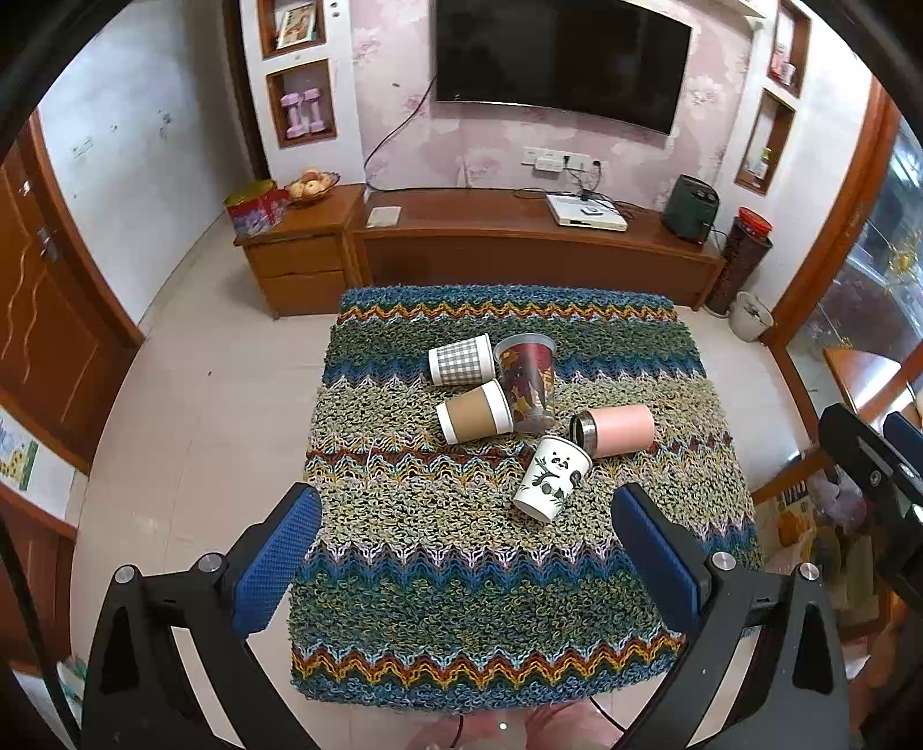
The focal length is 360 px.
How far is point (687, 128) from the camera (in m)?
1.11
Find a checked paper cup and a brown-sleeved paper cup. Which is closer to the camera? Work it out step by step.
Checked paper cup: at (460, 360), depth ≈ 47.0 cm
Brown-sleeved paper cup: at (473, 411), depth ≈ 42.2 cm
Compare the depths: 42.2 < 47.0
Closer to the camera: brown-sleeved paper cup
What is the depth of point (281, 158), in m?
1.19
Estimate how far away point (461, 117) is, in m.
1.21
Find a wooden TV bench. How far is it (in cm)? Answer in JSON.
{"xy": [519, 243], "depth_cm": 132.6}
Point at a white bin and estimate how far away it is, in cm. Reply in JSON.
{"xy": [749, 316], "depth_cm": 139.7}
